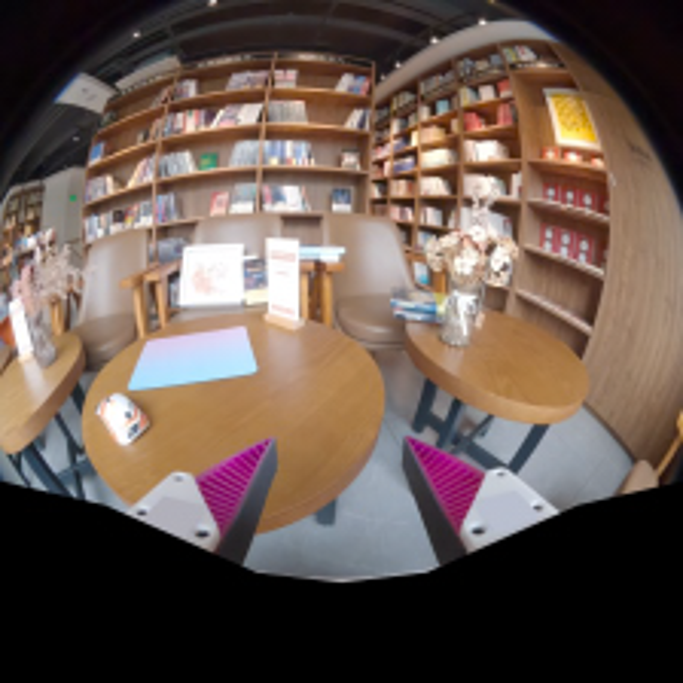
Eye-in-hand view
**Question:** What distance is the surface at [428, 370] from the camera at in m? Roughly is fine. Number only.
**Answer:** 0.55

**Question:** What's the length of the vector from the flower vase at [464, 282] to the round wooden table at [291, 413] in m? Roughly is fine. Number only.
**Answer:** 0.43

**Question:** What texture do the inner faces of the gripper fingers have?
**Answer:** They are covered in ridged lines.

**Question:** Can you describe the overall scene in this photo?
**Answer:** The photo shows a seating area that looks like a bookstore or reading cafe, with tall wooden shelves full of books along the walls. Round wooden tables and brown chairs stand in front of the shelves, with dried flowers and a few small items on the tables. Two gripper fingers reach in from the bottom of the view.

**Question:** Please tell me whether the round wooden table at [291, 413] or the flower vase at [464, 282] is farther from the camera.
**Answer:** flower vase

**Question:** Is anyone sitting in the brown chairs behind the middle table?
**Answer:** No, those chairs are empty.

